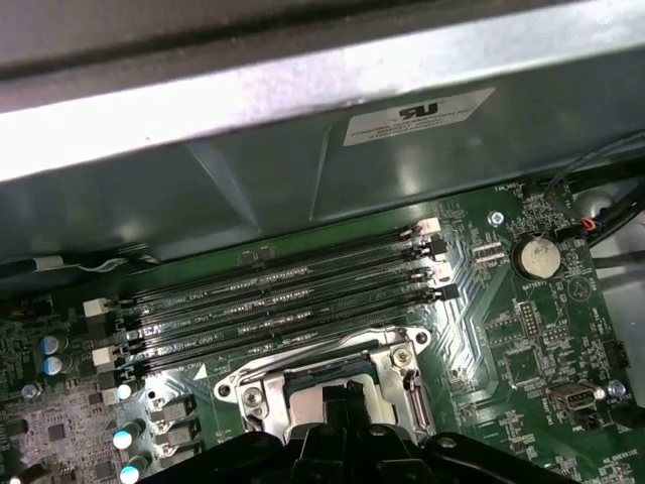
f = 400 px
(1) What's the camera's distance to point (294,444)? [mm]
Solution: 105
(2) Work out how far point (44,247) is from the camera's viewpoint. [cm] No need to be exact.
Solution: 12
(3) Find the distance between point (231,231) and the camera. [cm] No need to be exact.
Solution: 16
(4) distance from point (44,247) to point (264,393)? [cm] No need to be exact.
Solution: 10
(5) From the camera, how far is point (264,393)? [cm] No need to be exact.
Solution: 18
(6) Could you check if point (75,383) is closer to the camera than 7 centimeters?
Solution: nope
